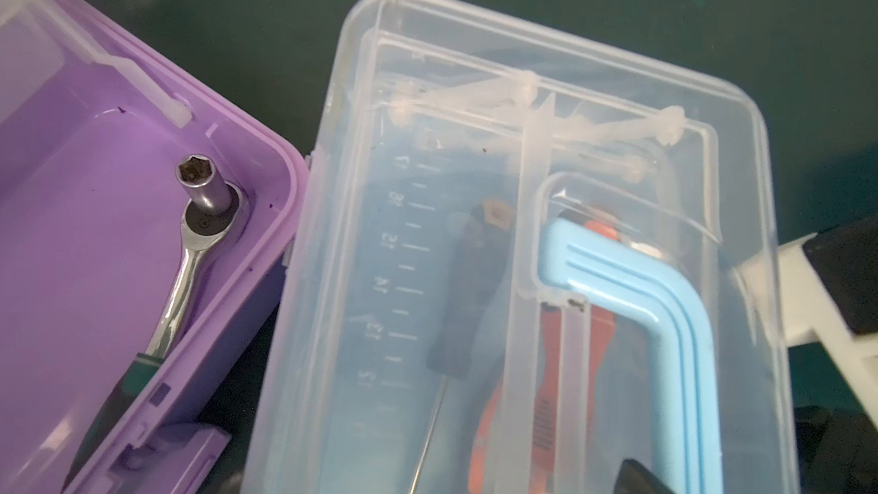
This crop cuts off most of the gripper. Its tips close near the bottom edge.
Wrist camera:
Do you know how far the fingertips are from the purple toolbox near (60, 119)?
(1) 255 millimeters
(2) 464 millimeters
1
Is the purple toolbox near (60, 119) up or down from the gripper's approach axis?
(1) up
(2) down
1
